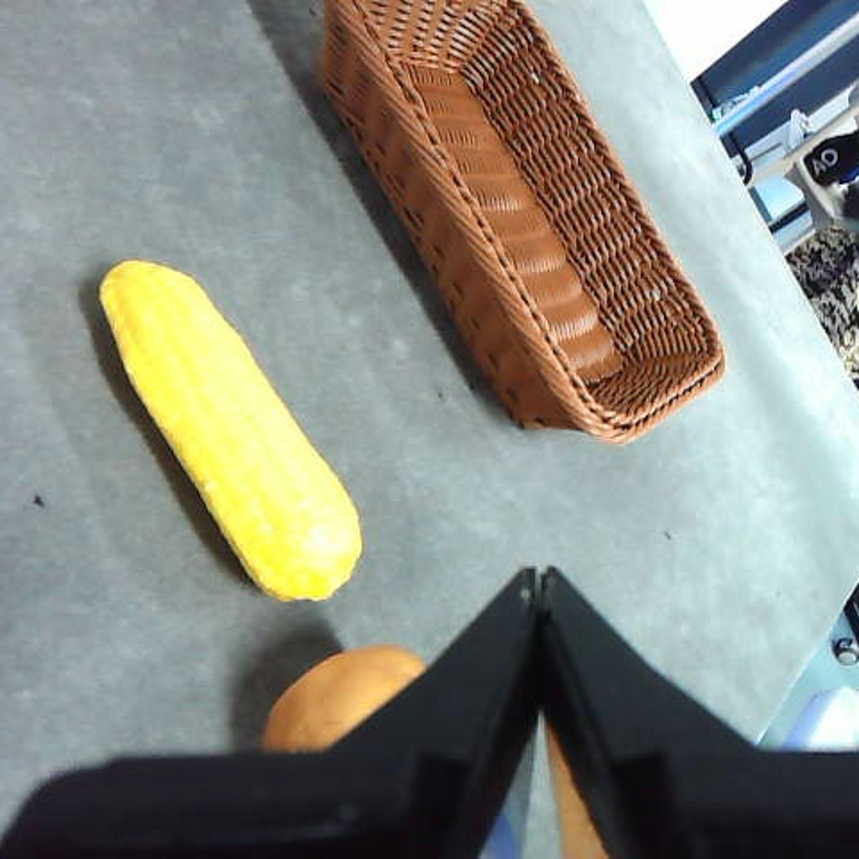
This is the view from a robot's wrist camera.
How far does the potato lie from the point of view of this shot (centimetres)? 24.1 cm
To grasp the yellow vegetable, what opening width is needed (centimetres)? 3.9 cm
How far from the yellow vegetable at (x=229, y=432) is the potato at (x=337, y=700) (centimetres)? 9.4 cm
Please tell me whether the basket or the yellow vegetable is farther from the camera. The basket
